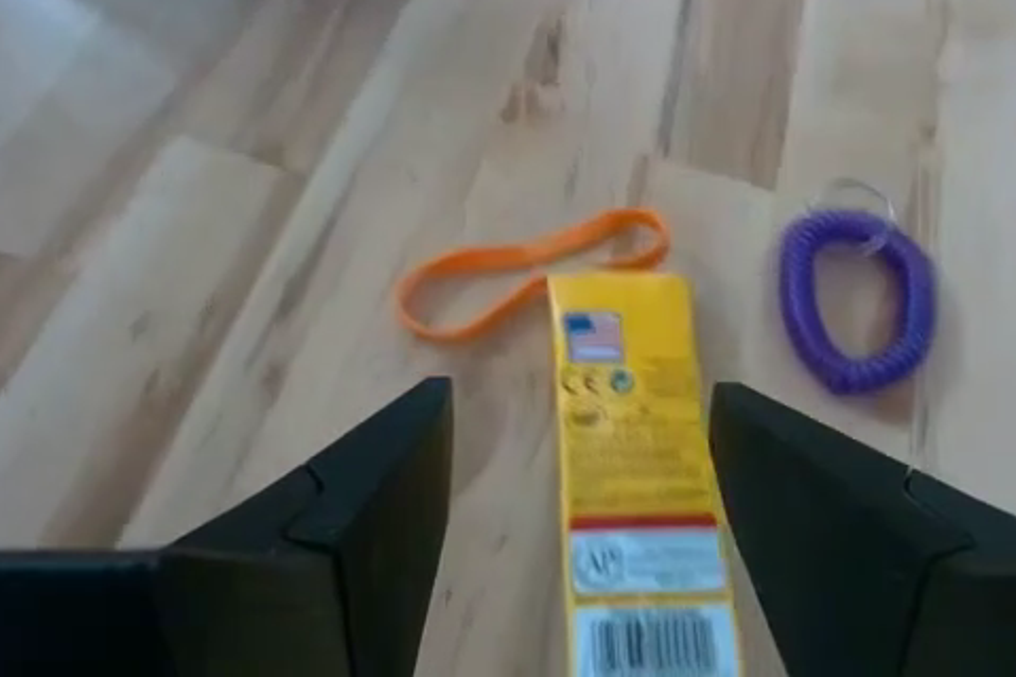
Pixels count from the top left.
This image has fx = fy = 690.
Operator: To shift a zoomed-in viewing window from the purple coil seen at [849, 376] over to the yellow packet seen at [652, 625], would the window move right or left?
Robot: left
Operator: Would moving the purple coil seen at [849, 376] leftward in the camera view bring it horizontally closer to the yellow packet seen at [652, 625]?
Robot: yes
